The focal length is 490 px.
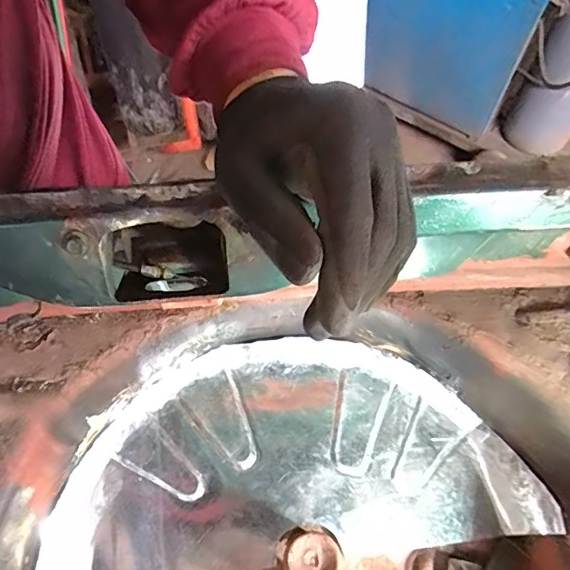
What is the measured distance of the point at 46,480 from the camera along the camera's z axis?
1.539 feet

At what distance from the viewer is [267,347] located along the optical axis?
616 mm

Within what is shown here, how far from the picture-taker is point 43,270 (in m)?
0.292

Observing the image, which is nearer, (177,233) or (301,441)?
(177,233)

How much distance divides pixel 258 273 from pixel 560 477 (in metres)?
0.441

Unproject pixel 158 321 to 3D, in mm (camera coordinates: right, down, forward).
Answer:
(-139, 41, 523)

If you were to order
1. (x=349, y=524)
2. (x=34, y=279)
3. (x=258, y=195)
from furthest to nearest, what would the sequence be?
(x=349, y=524), (x=34, y=279), (x=258, y=195)

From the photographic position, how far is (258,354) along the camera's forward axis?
613mm

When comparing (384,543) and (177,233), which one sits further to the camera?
(384,543)

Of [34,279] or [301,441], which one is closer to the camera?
[34,279]

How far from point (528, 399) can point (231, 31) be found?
46.3cm

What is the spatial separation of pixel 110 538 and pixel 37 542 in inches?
2.95

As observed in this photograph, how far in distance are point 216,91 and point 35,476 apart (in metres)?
0.399

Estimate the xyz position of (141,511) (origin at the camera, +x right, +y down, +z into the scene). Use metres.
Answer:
(-0.163, 0.256, 0.516)

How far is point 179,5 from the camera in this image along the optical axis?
0.308m

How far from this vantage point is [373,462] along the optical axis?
0.562 m

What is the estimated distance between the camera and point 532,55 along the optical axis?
1782 mm

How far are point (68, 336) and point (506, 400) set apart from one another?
491 mm

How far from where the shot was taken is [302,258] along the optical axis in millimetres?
204

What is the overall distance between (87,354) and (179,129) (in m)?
1.419

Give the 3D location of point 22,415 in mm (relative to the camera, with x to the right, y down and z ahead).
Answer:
(-257, 127, 448)

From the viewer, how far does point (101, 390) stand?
511 mm

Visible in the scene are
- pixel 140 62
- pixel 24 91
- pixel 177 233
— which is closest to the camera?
pixel 24 91
